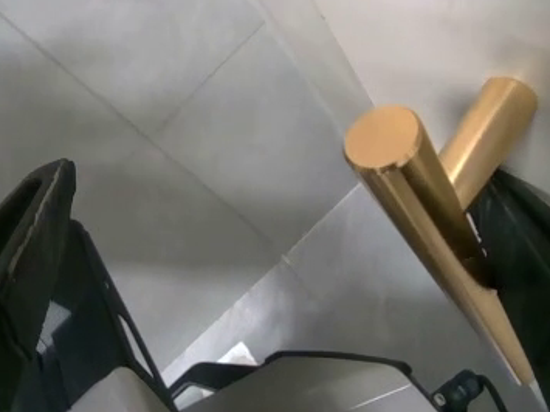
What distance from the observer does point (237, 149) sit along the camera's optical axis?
2.635ft

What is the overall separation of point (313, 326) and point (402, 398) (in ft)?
1.305

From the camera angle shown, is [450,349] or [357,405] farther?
[450,349]

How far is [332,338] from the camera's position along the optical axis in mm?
922

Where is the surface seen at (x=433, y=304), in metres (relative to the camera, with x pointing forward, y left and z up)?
(0.849, -0.254, -0.159)

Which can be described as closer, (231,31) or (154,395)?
(154,395)

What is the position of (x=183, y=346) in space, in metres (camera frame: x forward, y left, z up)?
(1.031, 0.187, -0.287)

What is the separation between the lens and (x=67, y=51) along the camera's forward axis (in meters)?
0.590

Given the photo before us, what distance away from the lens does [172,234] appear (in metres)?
0.845

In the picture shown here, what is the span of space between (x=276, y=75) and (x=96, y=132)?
274 mm

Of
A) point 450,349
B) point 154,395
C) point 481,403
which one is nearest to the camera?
point 154,395

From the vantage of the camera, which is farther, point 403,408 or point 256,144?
point 256,144

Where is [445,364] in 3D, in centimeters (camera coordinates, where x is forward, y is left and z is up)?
(81.0, -26.0, -24.4)

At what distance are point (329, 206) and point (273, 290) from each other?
200 mm

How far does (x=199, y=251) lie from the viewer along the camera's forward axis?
897mm

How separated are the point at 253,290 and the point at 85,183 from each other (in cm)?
45.1

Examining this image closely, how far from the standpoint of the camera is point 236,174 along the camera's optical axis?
32.78 inches

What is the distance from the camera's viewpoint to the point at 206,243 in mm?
897

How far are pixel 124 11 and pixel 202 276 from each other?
50.5 centimetres

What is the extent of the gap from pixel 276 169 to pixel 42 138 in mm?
381

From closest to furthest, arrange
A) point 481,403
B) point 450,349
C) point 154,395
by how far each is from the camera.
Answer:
point 154,395 → point 481,403 → point 450,349

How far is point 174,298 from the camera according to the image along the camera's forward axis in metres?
0.936

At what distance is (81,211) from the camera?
730mm
